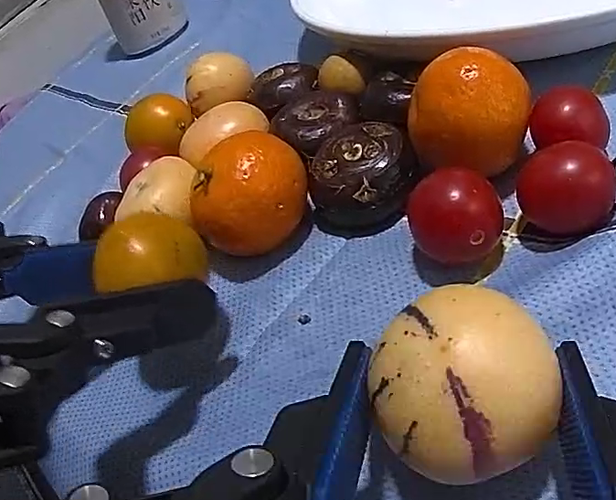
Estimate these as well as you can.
Operator: Please determine how far apart point (40, 154) and point (53, 7) are. In metres, please. Roughly is fine. Use a full sentence.
Robot: A string stretched from point (40, 154) to point (53, 7) would measure 1.12 m.
Operator: Determine whether point (550, 62) is positioned farther from the camera than point (53, 7).
Robot: no
Operator: depth from camera for point (40, 154)
In metres, please. Roughly is fine. Tell me briefly.
Robot: The camera sees point (40, 154) at a depth of 0.39 m.
Operator: Along the optical axis, what's the offset from point (456, 481) to point (194, 388) in metres? Roughly is fine. Use a full sentence.
Robot: The front-to-back separation from point (456, 481) back to point (194, 388) is 0.08 m.
Operator: In this picture, how far from the camera is point (271, 75) in metres? Roughly is fine. Tell me briefly.
Robot: Judging by eye, point (271, 75) is 0.27 m from the camera.
